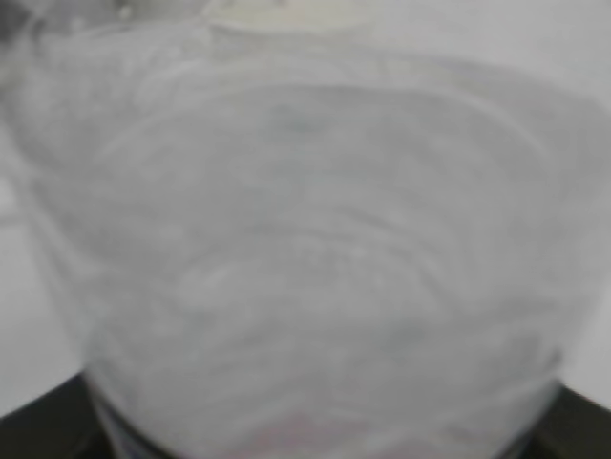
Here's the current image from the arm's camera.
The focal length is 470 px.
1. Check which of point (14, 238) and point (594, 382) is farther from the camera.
point (14, 238)
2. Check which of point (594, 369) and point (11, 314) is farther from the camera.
point (11, 314)
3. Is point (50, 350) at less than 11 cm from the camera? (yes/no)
no
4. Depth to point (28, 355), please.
20.6 cm
